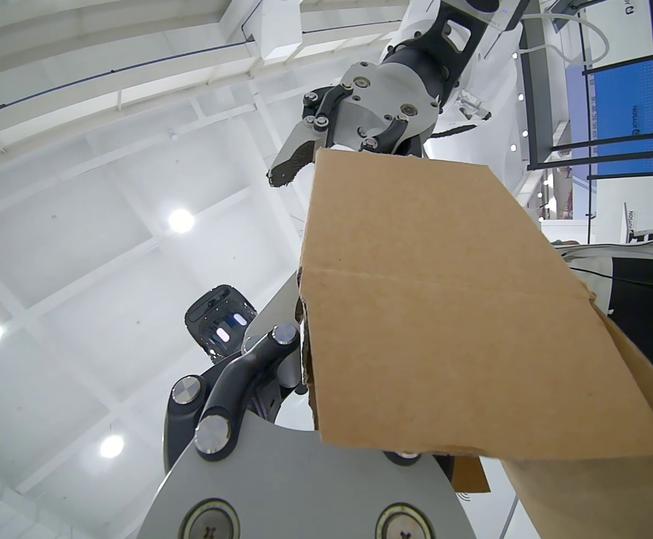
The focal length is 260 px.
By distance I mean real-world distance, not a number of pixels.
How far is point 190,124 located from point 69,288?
2.352 meters

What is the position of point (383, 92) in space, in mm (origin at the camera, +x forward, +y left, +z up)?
(173, -38, 121)

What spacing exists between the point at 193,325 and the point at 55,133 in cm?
336.7

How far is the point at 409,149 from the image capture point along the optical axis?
0.541ft

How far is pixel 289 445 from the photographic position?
0.058m

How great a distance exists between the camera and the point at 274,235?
374.3 cm

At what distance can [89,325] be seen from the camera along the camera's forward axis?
9.867ft

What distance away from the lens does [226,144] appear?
128.50 inches

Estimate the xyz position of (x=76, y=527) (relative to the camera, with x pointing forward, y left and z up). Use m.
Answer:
(3.309, 3.544, -3.691)

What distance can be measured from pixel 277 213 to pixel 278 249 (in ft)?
1.815

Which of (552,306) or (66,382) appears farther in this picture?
(66,382)

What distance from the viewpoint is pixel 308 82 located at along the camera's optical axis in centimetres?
352.0

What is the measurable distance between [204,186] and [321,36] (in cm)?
239.2

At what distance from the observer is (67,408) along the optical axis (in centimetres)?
306.8

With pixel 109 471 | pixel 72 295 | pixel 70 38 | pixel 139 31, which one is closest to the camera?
pixel 70 38

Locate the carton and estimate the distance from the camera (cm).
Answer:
[447,331], 5.8 cm

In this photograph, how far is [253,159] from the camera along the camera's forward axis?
3.308 metres

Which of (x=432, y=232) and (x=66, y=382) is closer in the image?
(x=432, y=232)
